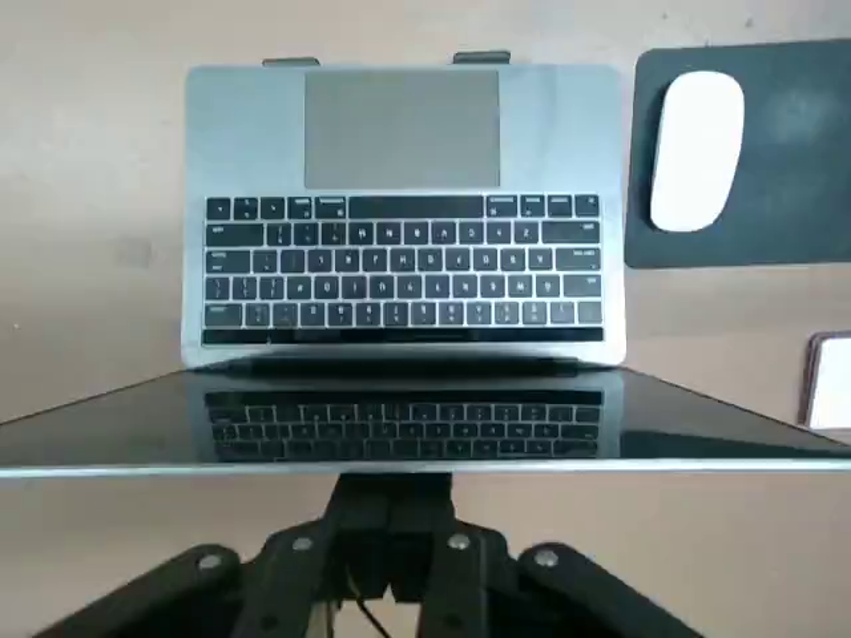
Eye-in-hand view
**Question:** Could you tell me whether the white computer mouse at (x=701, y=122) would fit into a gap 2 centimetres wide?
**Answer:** no

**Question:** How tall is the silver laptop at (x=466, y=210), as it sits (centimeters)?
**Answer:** approx. 8.8 centimetres

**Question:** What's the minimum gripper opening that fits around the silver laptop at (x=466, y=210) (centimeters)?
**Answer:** approx. 19.9 centimetres

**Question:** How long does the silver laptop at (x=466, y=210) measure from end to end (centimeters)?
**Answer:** approx. 30.2 centimetres

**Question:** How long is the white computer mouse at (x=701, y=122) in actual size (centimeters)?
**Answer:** approx. 11.3 centimetres

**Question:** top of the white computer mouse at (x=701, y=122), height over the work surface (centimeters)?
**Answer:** approx. 2.5 centimetres

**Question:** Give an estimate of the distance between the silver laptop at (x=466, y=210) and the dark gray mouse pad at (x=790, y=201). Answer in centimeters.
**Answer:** approx. 26.5 centimetres

